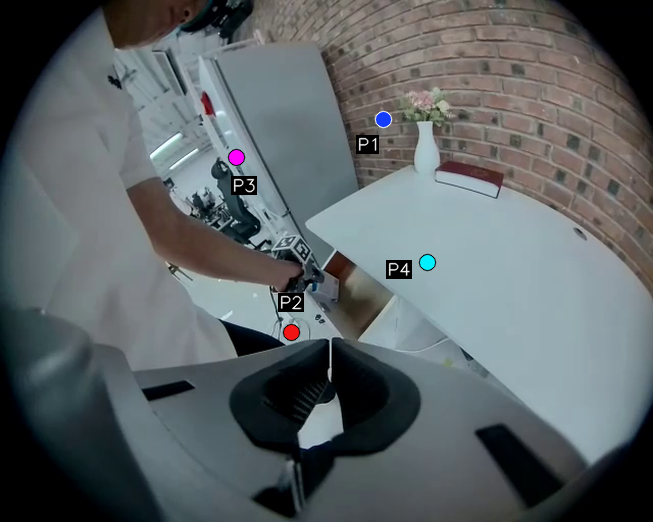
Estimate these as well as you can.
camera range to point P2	1.134 m.
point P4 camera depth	0.275 m.
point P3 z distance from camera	0.873 m.
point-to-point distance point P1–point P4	0.802 m.
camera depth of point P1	0.605 m.
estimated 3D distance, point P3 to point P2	1.360 m.
